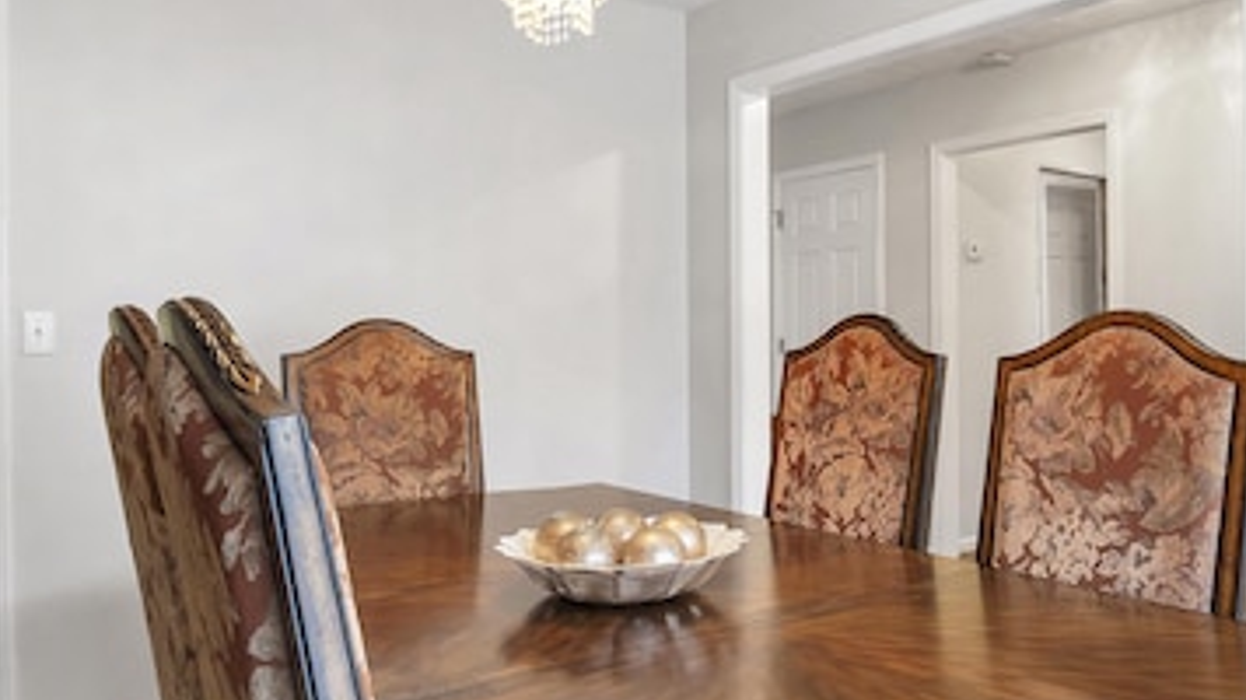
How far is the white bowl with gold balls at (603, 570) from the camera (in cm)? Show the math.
Opposite edges: (502, 558), (745, 531)
Real size ~ 33.6 cm
Size in the image = sqrt((745 - 502)**2 + (558 - 531)**2) = 244 px
Focal length ~ 1070 px
Depth = focal length * real size / size in the image = 1070 * 33.6 / 244 = 147.3 cm
